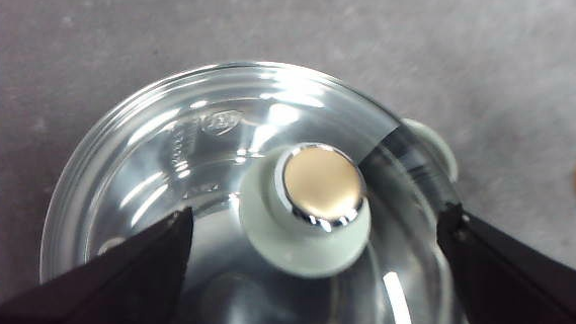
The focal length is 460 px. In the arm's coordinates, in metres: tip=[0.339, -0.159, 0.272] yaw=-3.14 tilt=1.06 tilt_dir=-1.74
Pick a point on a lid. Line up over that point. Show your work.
Lid: at (240, 208)
Going straight down, the gripper lands: below the picture
Gap right in the picture ≈ -0.014 m
Gap up in the picture ≈ 0.051 m
Picture right, in the arm's axes = (cos(yaw), sin(yaw)) = (cos(-3.14), sin(-3.14)) = (-1.000, -0.002)
Picture up, in the arm's axes = (-sin(yaw), cos(yaw)) = (0.002, -1.000)
Move = gap right * picture right + gap up * picture up = -0.014 * (-1.000, -0.002) + 0.051 * (0.002, -1.000) = (0.014, -0.051) m
New position = tip + move = (0.339, -0.159) + (0.014, -0.051) = (0.353, -0.210) m
Distance to move = sqrt(0.014^2 + (-0.051)^2) = 0.053 m
Lined up already (within 0.02 m)? 0.053 >= 0.02, so no
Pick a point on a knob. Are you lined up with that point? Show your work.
Knob: at (310, 206)
Going straight down, the gripper lands: below the picture
Gap right in the picture ≈ 0.015 m
Gap up in the picture ≈ 0.041 m
Picture right, in the arm's axes = (cos(yaw), sin(yaw)) = (cos(-3.14), sin(-3.14)) = (-1.000, -0.002)
Picture up, in the arm's axes = (-sin(yaw), cos(yaw)) = (0.002, -1.000)
Move = gap right * picture right + gap up * picture up = 0.015 * (-1.000, -0.002) + 0.041 * (0.002, -1.000) = (-0.015, -0.041) m
New position = tip + move = (0.339, -0.159) + (-0.015, -0.041) = (0.324, -0.200) m
Distance to move = sqrt((-0.015)^2 + (-0.041)^2) = 0.044 m
Lined up (within 0.02 m)? 0.044 >= 0.02, so no
